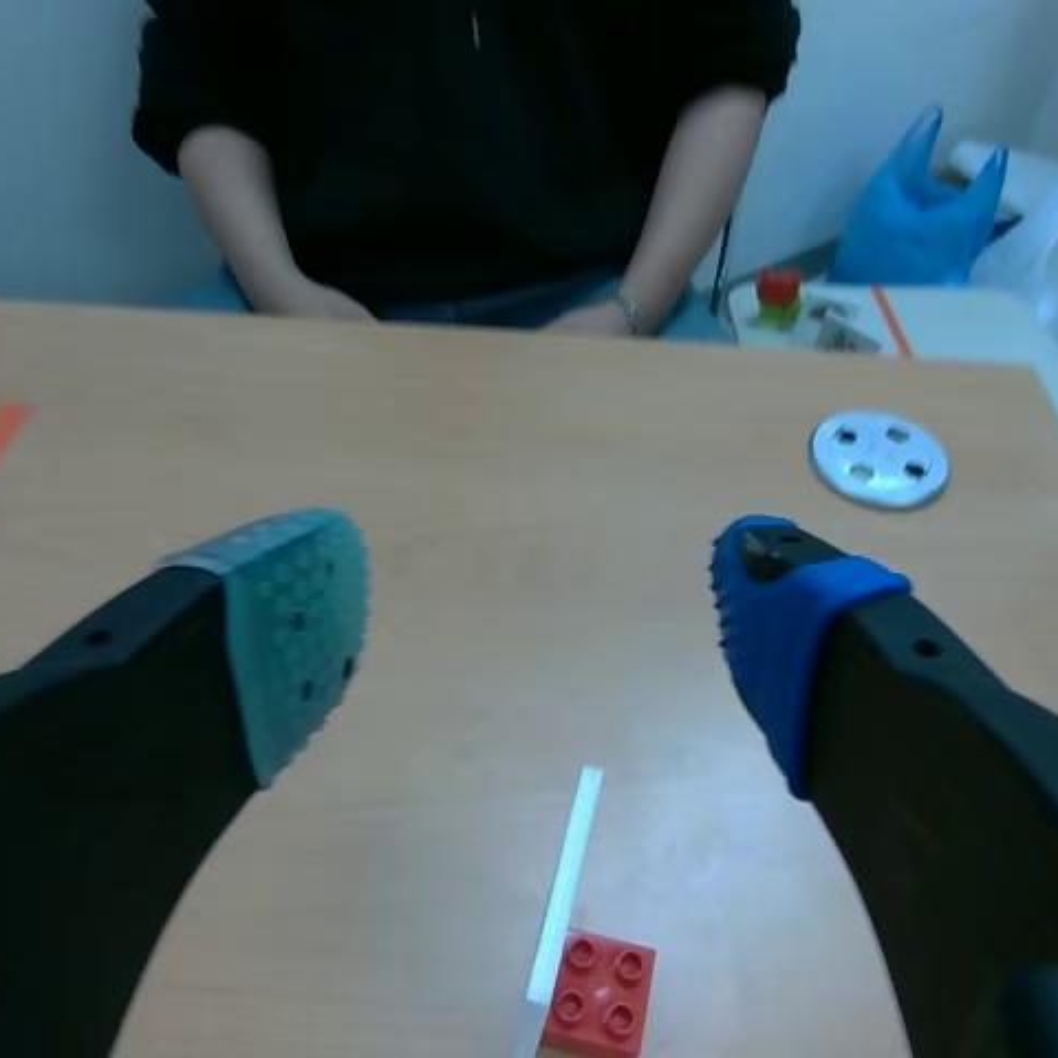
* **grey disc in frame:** yes
